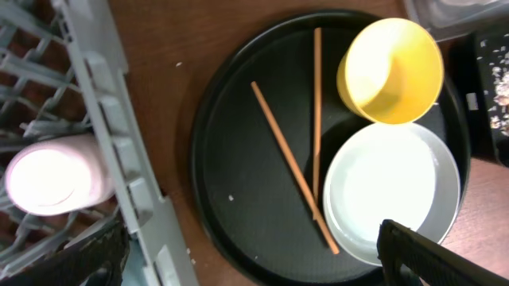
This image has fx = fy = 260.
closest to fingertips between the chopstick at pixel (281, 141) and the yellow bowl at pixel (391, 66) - The chopstick
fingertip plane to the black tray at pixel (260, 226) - 6.9 in
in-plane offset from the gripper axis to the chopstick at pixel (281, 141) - Right 1.3 in, down 2.6 in
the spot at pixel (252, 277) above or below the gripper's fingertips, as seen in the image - Below
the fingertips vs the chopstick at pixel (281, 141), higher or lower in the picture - Lower
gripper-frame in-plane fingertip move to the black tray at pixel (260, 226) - Right 0.3 in, down 6.5 in
